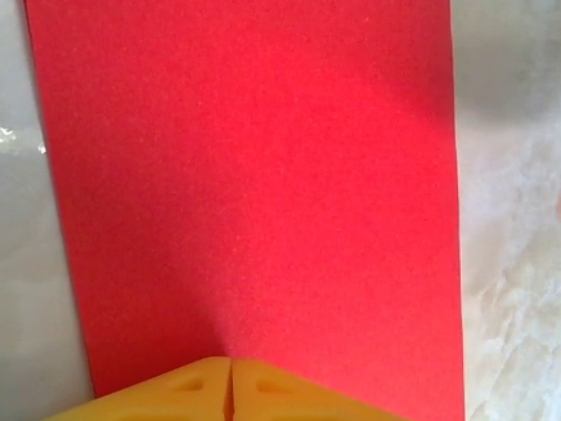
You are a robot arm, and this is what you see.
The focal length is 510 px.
Between point (324,346) and point (49,75), which is at greater depth?
=> That would be point (324,346).
Between point (143,12) and point (299,263), which is at greater depth?
=> That would be point (299,263).
Between point (88,330) and point (404,263), which is at greater depth?
=> That would be point (404,263).
